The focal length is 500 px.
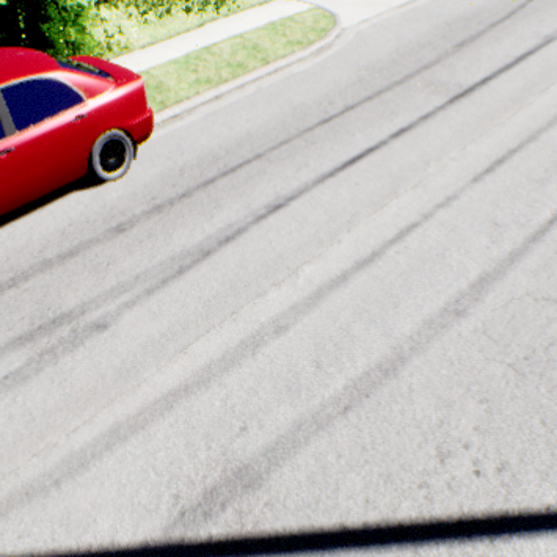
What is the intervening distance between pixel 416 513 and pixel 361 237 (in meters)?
3.47

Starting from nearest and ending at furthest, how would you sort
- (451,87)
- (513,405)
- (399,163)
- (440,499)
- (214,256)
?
(440,499) → (513,405) → (214,256) → (399,163) → (451,87)

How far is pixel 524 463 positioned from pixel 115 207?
5581mm

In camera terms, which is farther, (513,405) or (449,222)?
(449,222)

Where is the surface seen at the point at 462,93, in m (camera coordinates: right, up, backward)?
(3.03, 3.03, -9.67)

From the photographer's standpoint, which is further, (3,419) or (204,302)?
(204,302)

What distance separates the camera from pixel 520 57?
35.8 feet

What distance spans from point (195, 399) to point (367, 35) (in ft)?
34.2

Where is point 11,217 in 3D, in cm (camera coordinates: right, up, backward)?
(-369, 83, -670)

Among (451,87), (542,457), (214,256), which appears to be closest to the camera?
(542,457)

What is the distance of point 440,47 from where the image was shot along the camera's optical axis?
11474 millimetres

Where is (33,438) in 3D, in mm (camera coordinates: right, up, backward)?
(-2110, -1376, -3939)

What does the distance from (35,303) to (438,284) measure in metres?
4.38

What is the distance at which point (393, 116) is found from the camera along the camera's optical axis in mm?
8988

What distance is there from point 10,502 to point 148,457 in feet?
3.70

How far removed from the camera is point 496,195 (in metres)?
7.06

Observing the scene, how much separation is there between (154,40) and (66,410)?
10.9 metres

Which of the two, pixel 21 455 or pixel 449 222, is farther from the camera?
pixel 449 222

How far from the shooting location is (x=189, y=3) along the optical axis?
48.7ft

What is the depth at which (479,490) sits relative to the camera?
3784 millimetres

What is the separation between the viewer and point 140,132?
7.51 m

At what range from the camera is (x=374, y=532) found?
3.47 meters

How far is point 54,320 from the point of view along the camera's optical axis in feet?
16.7
